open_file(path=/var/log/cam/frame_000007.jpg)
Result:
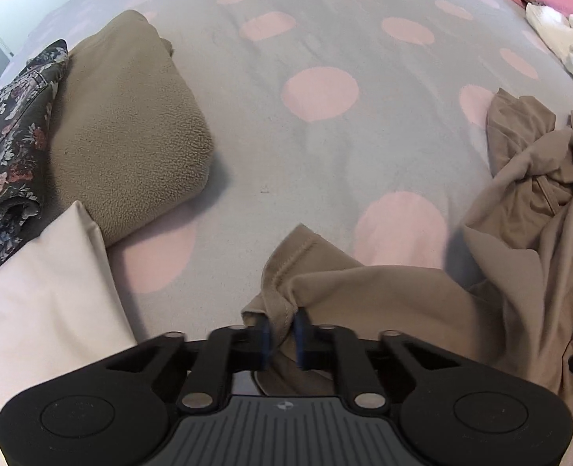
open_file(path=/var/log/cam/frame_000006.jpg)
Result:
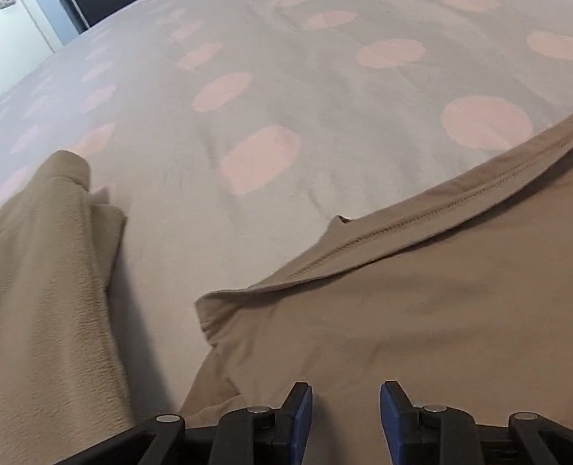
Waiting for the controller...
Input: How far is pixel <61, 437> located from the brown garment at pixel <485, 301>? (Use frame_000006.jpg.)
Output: ~0.221 m.
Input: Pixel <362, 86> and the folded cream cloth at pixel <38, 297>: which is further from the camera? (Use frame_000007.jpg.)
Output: Pixel <362, 86>.
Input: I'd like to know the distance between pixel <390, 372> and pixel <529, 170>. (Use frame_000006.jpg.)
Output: ~0.158 m.
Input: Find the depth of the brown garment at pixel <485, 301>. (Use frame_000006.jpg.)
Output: ~0.188 m.
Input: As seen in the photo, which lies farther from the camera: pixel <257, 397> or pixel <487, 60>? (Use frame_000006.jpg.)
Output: Pixel <487, 60>.
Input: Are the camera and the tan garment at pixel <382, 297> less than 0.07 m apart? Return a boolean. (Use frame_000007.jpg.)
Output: False
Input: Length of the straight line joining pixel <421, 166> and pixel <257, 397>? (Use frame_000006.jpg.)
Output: ~0.188 m.
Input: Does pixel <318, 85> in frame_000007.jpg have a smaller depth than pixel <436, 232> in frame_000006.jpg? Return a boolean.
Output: False
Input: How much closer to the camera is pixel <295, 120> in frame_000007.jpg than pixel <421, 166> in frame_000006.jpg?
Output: 0.040 m.
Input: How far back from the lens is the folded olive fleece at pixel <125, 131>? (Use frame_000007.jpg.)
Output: ~0.171 m.
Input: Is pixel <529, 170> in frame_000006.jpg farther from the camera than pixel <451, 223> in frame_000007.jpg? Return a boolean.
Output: True
